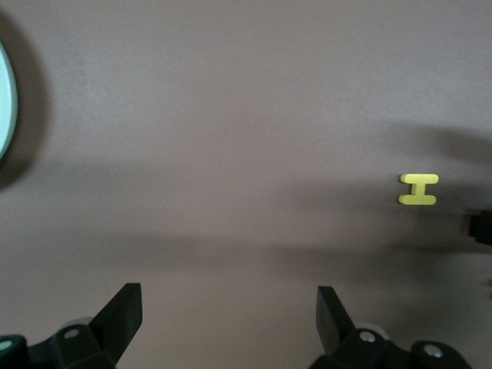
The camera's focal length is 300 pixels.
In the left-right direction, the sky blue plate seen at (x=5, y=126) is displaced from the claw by 7.8 inches left.
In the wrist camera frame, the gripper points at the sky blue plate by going up.
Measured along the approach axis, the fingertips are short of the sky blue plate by 3.9 inches.
